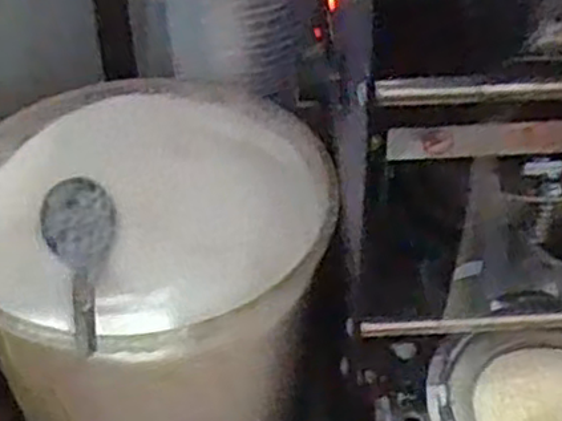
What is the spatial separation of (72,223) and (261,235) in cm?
11.1

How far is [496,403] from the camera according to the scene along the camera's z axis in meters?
0.42

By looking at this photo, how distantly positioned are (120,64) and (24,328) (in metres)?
0.33

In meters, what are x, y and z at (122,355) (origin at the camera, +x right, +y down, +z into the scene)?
(-0.072, 0.066, 0.387)

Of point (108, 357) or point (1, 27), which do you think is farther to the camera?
point (1, 27)

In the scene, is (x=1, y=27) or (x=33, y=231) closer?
(x=33, y=231)

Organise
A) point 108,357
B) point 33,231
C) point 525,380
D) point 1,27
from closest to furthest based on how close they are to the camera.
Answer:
point 108,357
point 525,380
point 33,231
point 1,27

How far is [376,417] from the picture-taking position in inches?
16.53

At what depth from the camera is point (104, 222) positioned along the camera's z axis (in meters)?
0.49

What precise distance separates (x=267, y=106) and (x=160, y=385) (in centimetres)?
19.4

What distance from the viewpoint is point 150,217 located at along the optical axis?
49.3 cm

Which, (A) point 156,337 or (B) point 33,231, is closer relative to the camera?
(A) point 156,337

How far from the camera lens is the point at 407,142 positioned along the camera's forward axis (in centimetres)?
41.0

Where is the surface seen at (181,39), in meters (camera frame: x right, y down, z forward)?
(-0.063, -0.109, 0.551)

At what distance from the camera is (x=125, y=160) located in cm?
51.9

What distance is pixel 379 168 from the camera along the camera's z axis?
412mm

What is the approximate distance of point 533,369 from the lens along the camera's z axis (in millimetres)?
427

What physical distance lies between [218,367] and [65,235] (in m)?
0.13

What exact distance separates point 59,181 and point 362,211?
19.6 cm

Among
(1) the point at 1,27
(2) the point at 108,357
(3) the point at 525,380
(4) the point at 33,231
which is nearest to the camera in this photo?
(2) the point at 108,357

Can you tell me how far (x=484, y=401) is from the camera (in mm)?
418

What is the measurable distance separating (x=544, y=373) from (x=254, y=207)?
177 mm

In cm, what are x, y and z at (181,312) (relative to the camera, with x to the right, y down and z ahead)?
(-4.9, 5.0, 42.2)
